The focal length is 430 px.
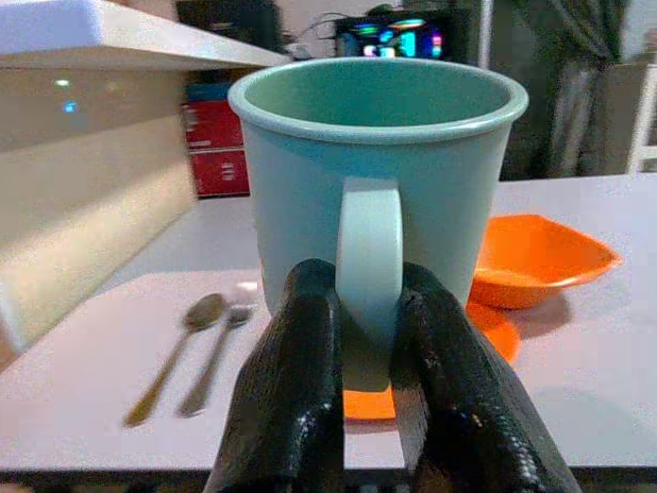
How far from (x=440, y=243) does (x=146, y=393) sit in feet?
1.070

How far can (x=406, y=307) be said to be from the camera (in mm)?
77

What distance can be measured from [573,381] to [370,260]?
0.330 meters

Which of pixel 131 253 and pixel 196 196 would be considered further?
pixel 196 196

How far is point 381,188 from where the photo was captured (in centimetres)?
9.1

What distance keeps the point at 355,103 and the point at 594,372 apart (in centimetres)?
31.3

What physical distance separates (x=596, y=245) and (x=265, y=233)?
426 millimetres

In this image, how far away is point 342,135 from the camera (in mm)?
88

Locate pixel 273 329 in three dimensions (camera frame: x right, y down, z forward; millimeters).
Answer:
(-9, 14, 72)

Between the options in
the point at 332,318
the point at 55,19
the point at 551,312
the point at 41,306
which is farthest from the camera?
the point at 41,306

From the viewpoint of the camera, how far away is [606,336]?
382 mm

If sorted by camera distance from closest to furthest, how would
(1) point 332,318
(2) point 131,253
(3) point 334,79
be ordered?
(1) point 332,318 → (3) point 334,79 → (2) point 131,253

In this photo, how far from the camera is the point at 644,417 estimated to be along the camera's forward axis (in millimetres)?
300

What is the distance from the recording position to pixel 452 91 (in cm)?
14.4

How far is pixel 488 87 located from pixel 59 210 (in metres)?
0.570

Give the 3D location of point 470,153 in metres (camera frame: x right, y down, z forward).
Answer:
(0.032, -0.021, 0.097)

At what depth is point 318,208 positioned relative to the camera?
104mm

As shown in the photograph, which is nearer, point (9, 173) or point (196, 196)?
point (9, 173)

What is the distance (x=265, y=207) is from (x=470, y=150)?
0.184 ft

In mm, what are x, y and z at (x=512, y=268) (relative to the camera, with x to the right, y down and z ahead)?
(216, 25, 501)

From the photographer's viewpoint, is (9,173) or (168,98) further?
(168,98)

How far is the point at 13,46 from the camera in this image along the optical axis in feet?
1.195

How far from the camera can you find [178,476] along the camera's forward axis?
0.285 m
